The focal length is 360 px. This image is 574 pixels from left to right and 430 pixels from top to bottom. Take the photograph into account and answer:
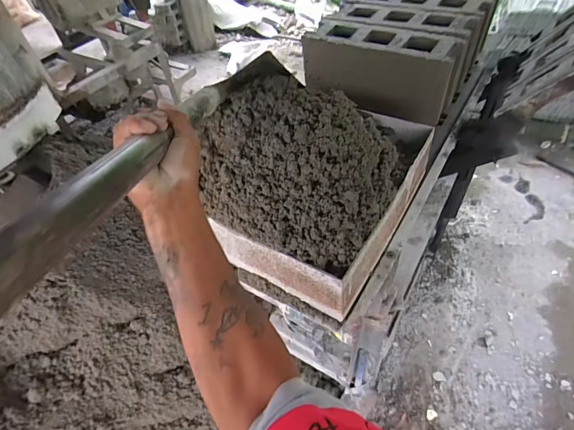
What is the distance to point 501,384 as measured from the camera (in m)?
1.302

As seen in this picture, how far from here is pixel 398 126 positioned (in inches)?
33.18

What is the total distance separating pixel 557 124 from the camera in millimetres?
2000

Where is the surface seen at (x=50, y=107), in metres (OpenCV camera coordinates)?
(-1.120, -0.511, 1.712)

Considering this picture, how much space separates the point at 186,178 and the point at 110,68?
2.136 m

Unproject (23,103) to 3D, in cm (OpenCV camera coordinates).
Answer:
(-116.4, -49.4, 159.6)

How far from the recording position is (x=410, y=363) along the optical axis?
1383 millimetres

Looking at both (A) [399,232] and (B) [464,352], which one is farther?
(B) [464,352]

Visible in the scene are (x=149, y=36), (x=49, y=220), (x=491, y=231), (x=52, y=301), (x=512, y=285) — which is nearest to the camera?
(x=49, y=220)

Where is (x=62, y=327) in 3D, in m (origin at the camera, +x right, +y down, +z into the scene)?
(-0.718, 0.358, 1.153)

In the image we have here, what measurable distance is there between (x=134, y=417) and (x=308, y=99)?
1.146 meters

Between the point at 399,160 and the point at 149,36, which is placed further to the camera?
the point at 149,36

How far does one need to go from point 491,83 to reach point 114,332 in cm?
142.1

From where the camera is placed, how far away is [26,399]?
1.105 metres

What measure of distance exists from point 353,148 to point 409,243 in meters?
0.523

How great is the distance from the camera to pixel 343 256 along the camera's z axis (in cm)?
60.0

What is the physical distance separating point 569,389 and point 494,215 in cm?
79.0

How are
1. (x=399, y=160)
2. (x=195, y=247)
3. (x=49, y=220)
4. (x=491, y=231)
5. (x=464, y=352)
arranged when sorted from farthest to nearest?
(x=491, y=231) > (x=464, y=352) > (x=399, y=160) > (x=195, y=247) > (x=49, y=220)

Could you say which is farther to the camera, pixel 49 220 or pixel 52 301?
pixel 52 301

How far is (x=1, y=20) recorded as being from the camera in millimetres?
1504

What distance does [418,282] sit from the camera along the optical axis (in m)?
1.594

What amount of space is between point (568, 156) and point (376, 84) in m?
1.698

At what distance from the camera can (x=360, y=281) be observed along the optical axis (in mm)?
682
